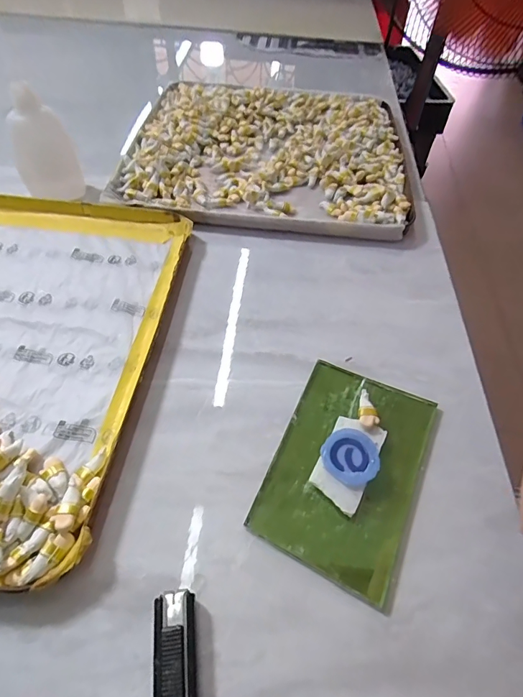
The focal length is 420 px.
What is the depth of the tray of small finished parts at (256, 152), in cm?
37.9
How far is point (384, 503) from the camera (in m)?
0.20
